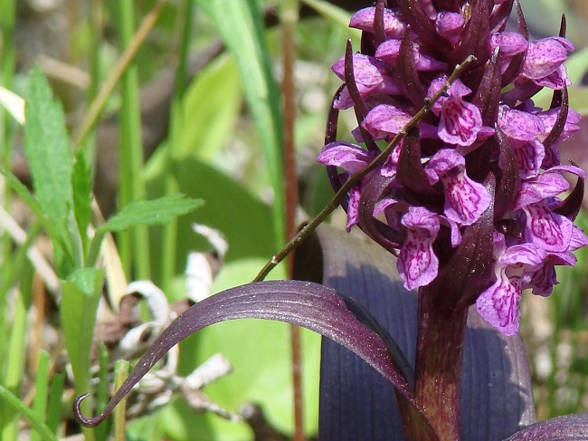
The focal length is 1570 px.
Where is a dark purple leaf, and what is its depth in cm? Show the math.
Position in the image: (277, 309)
Edges: (73, 406), (375, 322)
Size in the image = √((375 − 73)² + (406 − 322)²) = 313 px
Physical size ≈ 4.0 cm
Depth = focal length × physical size / size in the image = 1570 × 4.0 / 313 = 20.1 cm
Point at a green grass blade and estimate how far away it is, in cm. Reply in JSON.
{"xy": [232, 2], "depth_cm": 27.6}
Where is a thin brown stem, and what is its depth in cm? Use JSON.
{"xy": [289, 164], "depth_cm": 26.5}
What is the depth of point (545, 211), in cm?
20.1
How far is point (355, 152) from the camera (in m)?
0.203
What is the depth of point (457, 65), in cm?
19.4
